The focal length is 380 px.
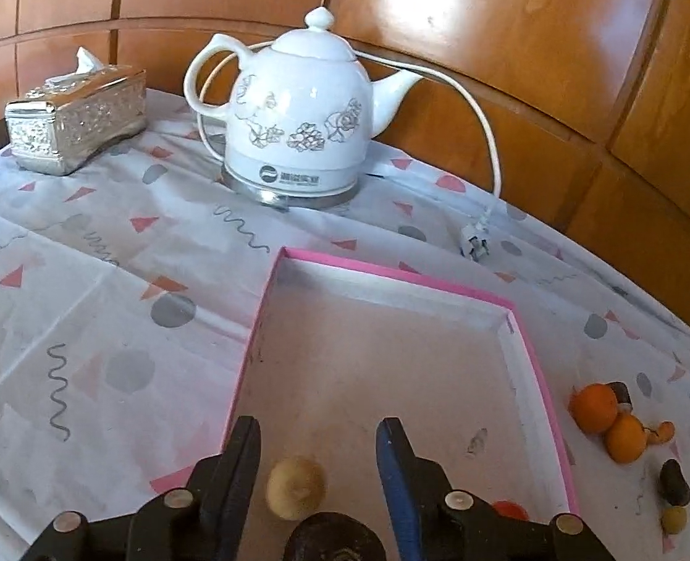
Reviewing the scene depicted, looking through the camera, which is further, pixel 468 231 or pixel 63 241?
pixel 468 231

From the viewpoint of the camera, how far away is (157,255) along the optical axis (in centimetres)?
26.5

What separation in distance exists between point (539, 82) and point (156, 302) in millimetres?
468

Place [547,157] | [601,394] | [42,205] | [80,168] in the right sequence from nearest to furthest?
[601,394], [42,205], [80,168], [547,157]

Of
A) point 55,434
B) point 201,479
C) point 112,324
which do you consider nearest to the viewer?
point 201,479

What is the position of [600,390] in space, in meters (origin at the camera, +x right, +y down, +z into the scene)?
(0.198, 0.076, 0.233)

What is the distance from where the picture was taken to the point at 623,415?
0.760 feet

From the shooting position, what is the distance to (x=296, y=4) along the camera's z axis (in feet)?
1.311

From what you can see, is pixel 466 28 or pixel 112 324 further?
pixel 466 28

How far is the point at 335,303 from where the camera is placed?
10.45 inches

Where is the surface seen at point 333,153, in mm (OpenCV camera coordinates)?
(-9, -118, 340)

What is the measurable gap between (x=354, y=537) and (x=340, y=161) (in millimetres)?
311

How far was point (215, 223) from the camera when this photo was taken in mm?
306

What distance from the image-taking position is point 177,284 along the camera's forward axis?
247 millimetres

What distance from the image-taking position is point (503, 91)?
0.395m

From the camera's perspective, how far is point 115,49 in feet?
1.569

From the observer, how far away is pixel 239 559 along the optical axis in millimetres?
126

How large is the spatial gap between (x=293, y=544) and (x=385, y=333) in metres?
0.156

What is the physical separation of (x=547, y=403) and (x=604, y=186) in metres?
0.365

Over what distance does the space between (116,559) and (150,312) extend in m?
0.190

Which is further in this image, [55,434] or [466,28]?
[466,28]

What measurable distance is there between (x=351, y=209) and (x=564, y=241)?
0.966ft

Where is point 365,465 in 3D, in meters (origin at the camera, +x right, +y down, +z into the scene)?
(0.012, 0.094, 0.178)
